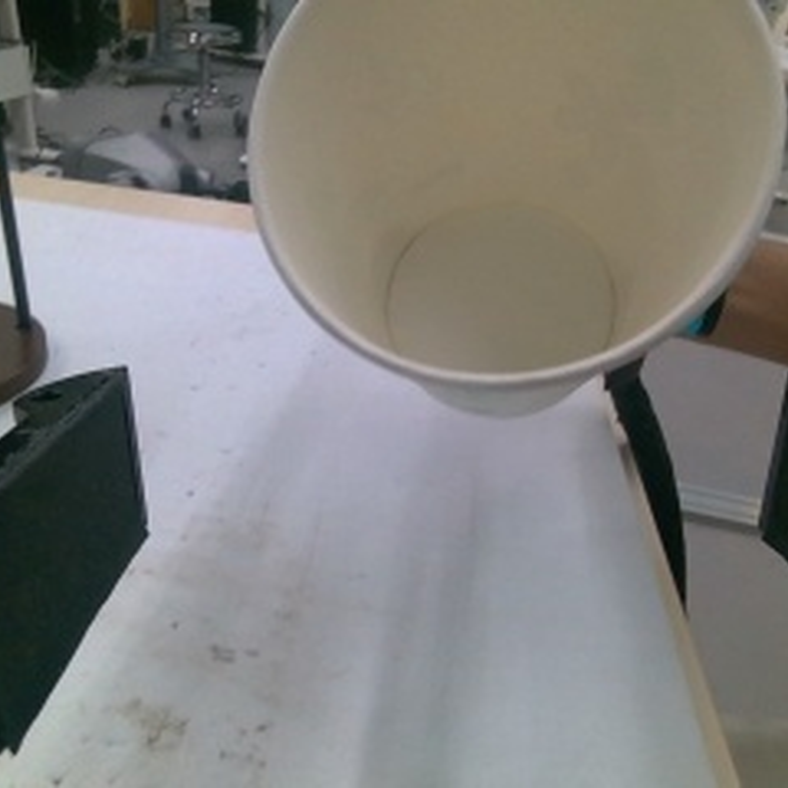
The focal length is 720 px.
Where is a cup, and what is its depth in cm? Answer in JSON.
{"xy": [517, 155], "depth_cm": 14.5}
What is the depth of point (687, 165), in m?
0.115
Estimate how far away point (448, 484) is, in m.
0.331
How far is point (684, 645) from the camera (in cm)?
26.9
